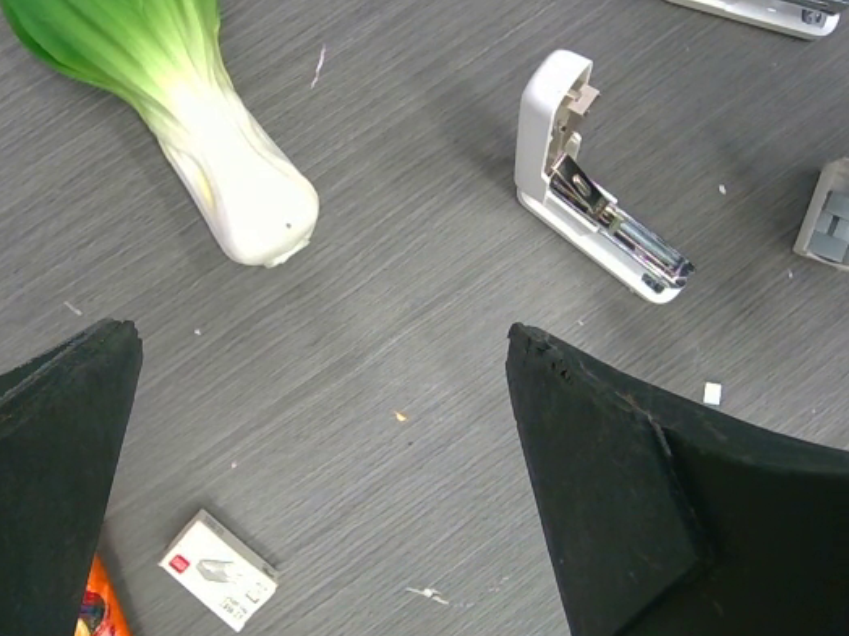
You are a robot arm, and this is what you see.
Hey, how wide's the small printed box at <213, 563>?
about 3.3 cm
